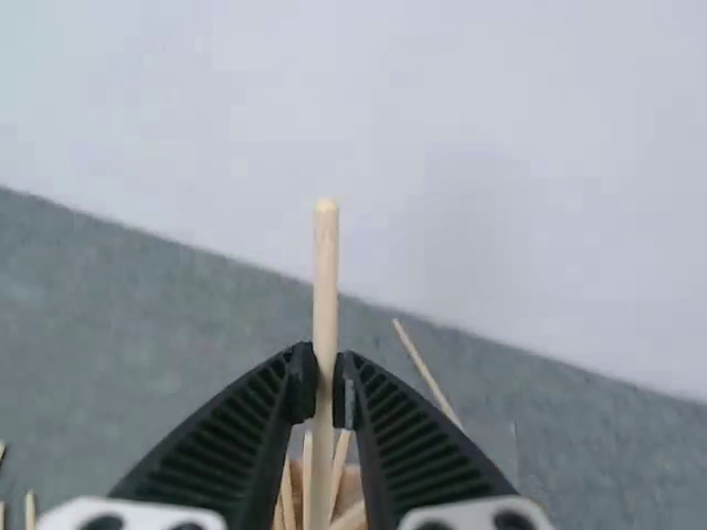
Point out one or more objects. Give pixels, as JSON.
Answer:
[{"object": "single held chopstick", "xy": [325, 265]}]

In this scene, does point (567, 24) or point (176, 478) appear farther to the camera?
point (567, 24)

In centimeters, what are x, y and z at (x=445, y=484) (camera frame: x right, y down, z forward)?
(1.6, 3.7, 8.4)

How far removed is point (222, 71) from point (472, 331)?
1.192 ft

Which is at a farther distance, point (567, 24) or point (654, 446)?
point (654, 446)

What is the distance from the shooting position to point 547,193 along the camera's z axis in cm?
44.6

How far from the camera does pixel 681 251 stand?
45.7 centimetres

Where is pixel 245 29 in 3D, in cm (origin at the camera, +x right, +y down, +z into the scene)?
(-8.1, -18.4, 39.9)

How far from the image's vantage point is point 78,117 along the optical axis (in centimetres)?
48.8

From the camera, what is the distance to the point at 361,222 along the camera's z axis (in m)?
0.509

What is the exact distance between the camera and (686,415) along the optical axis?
537mm

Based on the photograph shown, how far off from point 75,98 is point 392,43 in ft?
0.996

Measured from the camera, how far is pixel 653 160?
0.406 meters

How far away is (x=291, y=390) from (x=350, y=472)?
1.073ft

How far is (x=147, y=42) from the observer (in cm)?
42.2

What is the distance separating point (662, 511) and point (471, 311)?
250 mm

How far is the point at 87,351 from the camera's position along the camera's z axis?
44.1cm

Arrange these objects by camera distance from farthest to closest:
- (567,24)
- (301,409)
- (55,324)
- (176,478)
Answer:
(55,324) → (567,24) → (301,409) → (176,478)
